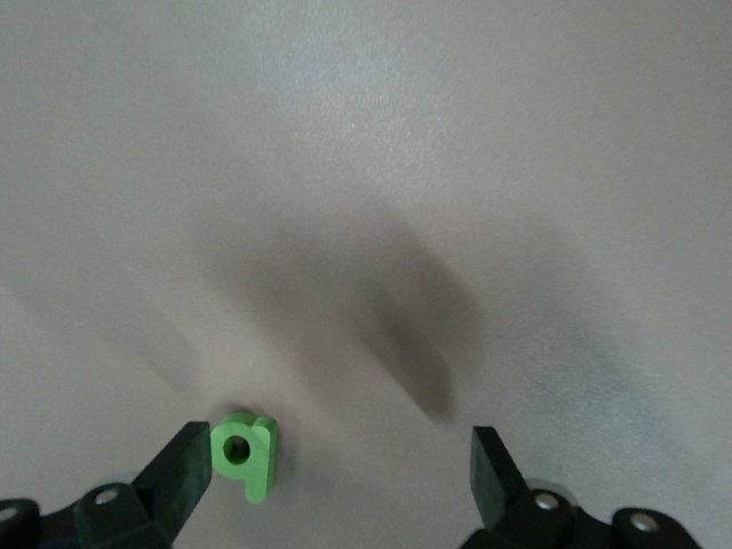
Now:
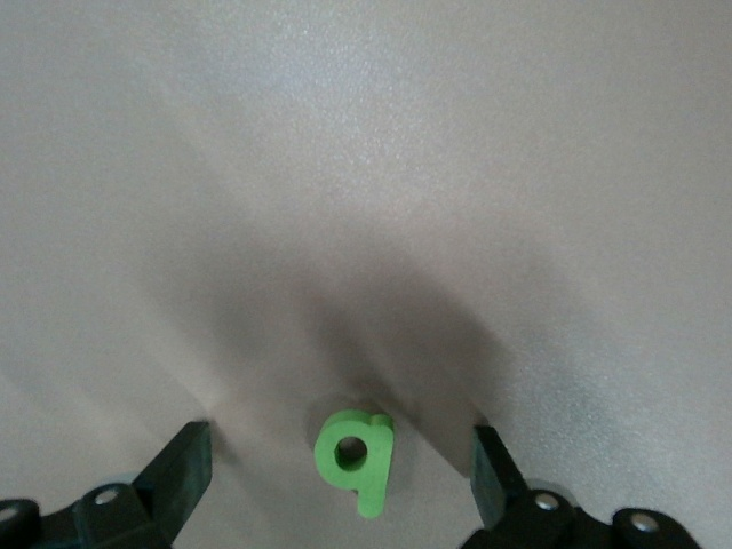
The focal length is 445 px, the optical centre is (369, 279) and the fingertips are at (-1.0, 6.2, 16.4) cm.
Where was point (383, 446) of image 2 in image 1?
[262, 444]
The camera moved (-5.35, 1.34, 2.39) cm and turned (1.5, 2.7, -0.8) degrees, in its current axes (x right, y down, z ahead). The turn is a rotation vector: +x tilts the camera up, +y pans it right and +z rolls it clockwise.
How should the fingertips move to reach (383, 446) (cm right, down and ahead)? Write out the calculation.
In image 1: (262, 444)
Lens distortion: small
Without the rotation = (262, 444) rotated by (-1.5, -2.7, 0.8) degrees = (236, 458)
Parallax in x = 236 - 383 = -147 px
Pixels from centre = 236 - 369 = -133 px
Depth = (focal length · move right - pixels from centre · move ahead) / parallax = (445 · (-5.35) - (-133) · 2.39) / (-147) = (-2380.75 - (-317.87)) / (-147) = -2062.88 / (-147) = 14.0 cm
Right of the camera = (x - centre x) · depth / focal length = (383 - 369) · 14.0 / 445 = 0.4 cm
Down from the camera = (y - centre y) · depth / focal length = (446 - 279) · 14.0 / 445 = 5.3 cm
Offset = (right, down, depth) - fingertips = (0.4, 5.3, 14.0) - (-1.0, 6.2, 16.4) = (1.4, -0.9, -2.4) cm
Between the fingers? maybe
